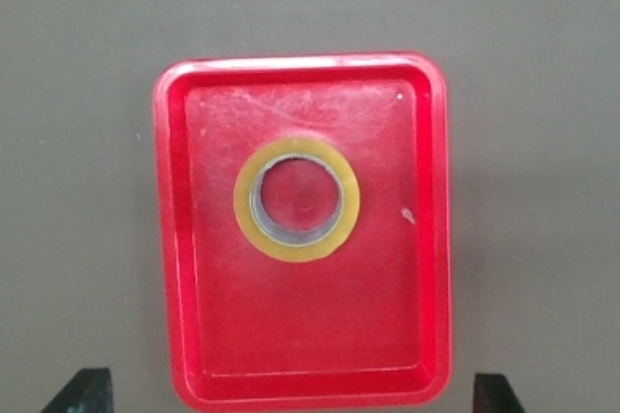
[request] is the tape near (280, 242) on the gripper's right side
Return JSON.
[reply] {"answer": false}
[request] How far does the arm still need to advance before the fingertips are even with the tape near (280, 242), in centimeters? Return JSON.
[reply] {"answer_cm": 38.0}
